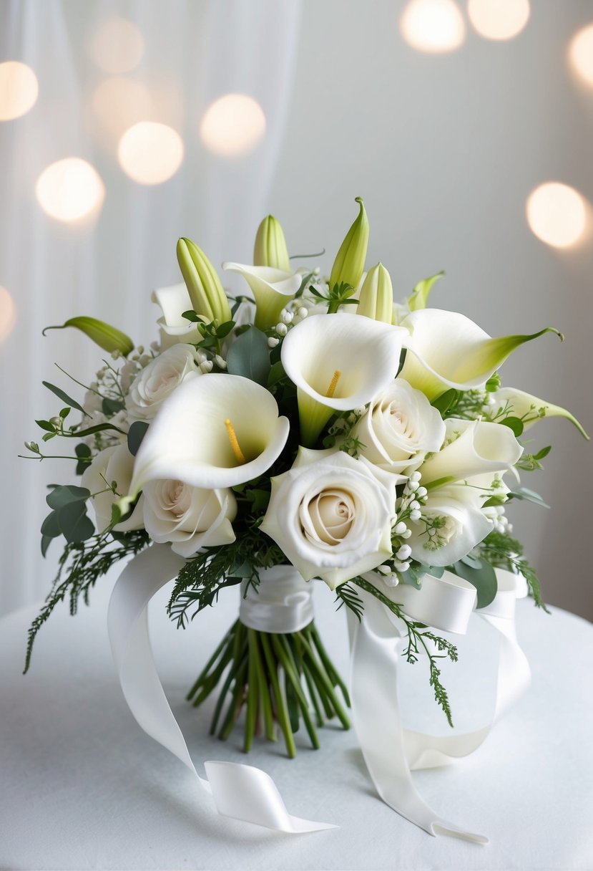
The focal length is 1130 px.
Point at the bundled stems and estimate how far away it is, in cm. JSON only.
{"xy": [272, 685], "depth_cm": 79.9}
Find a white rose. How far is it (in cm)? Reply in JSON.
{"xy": [332, 516], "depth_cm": 62.9}
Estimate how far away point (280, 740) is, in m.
0.801
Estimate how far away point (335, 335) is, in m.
0.664
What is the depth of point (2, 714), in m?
0.804
